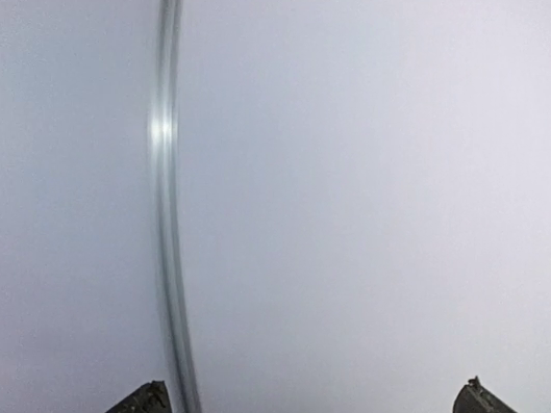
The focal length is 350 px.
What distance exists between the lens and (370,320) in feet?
1.511

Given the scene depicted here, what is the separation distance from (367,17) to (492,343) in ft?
1.708

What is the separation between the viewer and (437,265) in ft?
1.453

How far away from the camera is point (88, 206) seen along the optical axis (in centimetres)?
34.8

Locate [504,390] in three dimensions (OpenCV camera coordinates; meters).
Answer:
(0.383, 0.310, 0.444)

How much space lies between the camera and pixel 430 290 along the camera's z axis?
0.447m

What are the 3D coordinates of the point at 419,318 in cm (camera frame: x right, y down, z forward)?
(20.4, 16.0, 45.3)

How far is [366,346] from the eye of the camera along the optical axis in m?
0.465

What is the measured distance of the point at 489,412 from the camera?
64 mm

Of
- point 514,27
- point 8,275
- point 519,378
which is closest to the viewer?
point 8,275

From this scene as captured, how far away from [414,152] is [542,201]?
22.1cm

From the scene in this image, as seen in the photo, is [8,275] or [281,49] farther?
[281,49]

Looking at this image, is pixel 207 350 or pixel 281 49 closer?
pixel 281 49

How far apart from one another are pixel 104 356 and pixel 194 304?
0.532 feet

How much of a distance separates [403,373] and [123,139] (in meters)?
0.519

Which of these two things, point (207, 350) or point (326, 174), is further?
point (207, 350)

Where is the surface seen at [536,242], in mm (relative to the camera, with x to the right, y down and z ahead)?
(390, 50, 421)

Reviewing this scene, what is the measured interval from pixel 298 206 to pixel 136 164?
0.228 m

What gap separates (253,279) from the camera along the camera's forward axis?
0.473 m

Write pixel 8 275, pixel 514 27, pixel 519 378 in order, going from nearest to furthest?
pixel 8 275
pixel 514 27
pixel 519 378

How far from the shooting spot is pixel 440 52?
0.411m

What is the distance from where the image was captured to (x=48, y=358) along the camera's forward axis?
25.7cm

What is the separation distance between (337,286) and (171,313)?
249 millimetres
